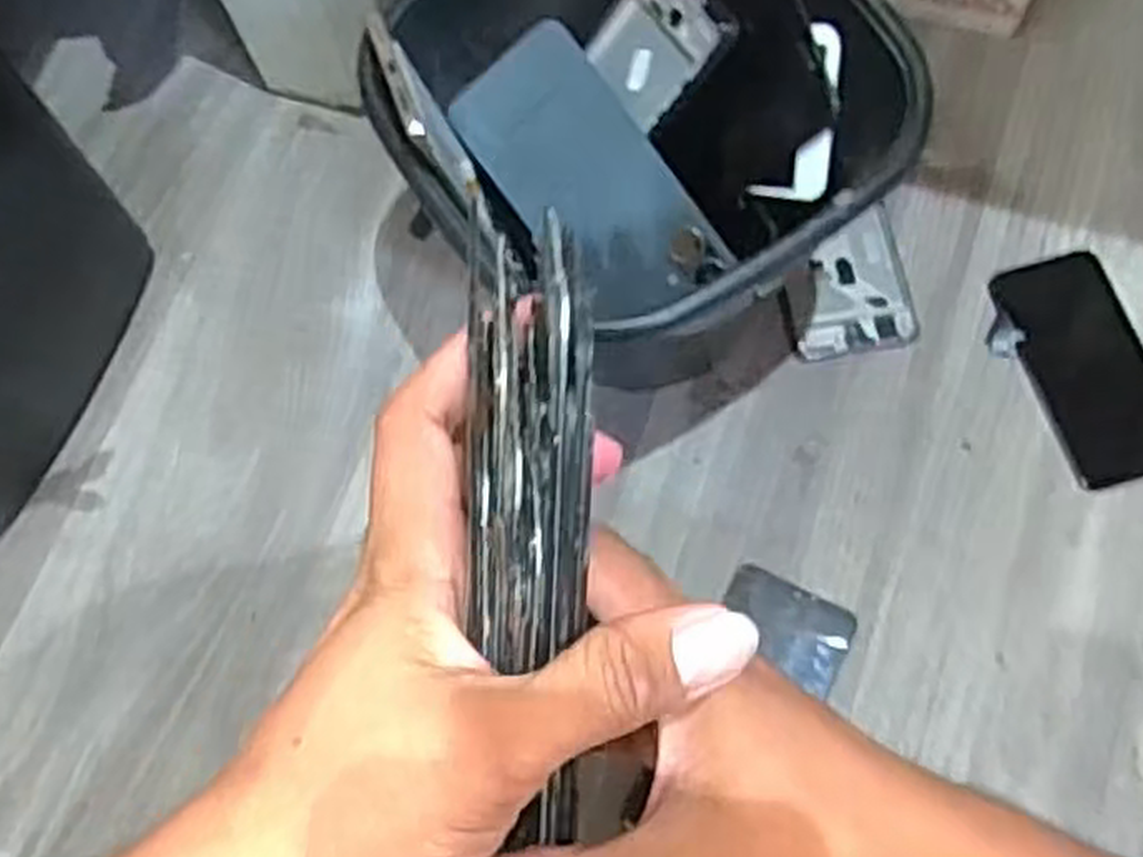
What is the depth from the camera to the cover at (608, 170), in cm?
54.9
